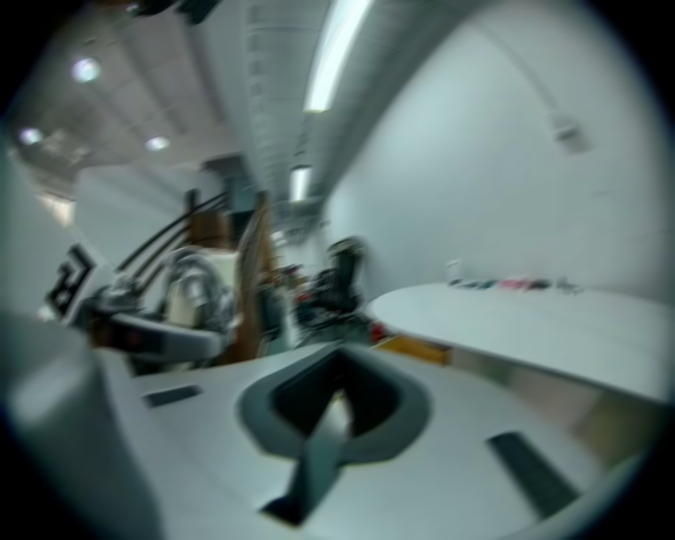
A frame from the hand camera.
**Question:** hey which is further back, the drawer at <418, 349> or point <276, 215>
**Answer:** point <276, 215>

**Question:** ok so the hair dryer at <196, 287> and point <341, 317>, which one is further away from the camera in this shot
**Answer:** point <341, 317>

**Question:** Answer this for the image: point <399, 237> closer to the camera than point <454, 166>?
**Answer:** nope

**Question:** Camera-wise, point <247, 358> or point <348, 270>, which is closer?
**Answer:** point <247, 358>

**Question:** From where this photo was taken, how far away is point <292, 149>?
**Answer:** 1.81 m

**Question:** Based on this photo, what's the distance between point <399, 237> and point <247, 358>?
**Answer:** 1.30 m

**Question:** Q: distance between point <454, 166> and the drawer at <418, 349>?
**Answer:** 0.89 m

